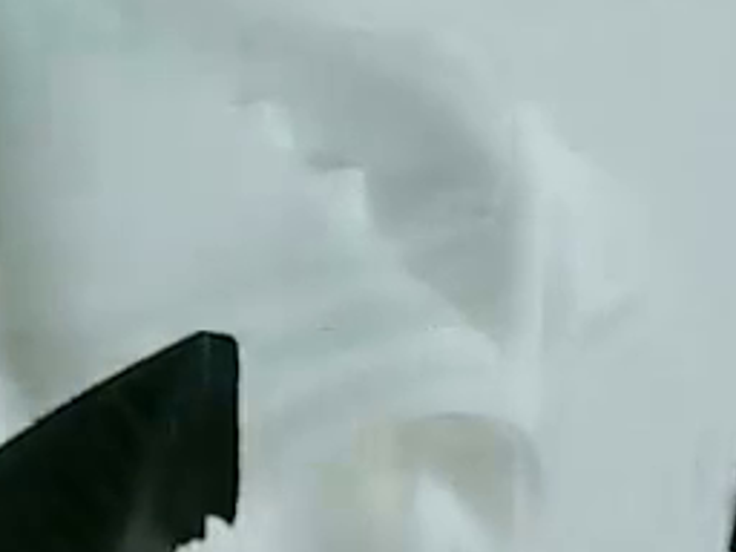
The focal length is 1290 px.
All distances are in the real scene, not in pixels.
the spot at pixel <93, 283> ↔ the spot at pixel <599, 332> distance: 137 millimeters
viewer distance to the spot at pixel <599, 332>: 302 millimeters
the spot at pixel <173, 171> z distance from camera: 216 millimeters
